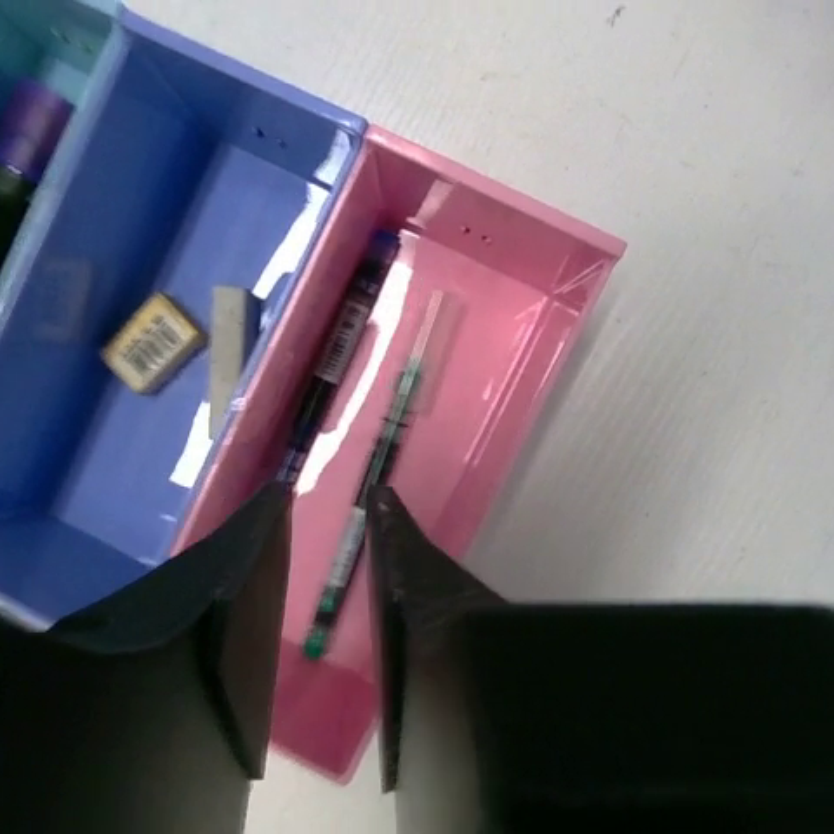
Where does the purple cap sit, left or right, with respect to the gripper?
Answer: left
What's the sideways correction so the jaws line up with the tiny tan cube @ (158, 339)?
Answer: left by 6.5 cm
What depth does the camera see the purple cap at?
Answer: 24.5 cm
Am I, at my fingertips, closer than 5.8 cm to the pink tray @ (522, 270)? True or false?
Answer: false
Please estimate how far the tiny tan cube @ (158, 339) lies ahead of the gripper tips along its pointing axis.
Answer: 9.7 cm
